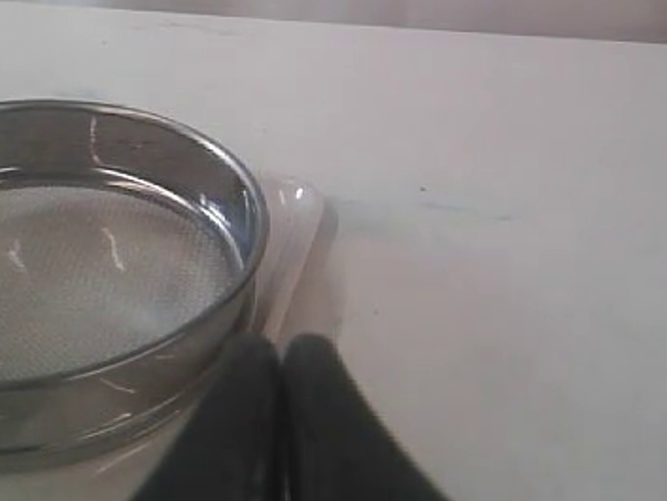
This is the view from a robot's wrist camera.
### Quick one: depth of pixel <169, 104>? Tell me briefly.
The distance from the camera to pixel <169, 104> is 58.4 centimetres.

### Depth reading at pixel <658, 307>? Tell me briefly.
Pixel <658, 307> has a depth from the camera of 43.4 centimetres.

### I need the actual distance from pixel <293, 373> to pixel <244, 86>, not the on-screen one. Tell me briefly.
The 3D distance between pixel <293, 373> and pixel <244, 86> comes to 52.2 centimetres.

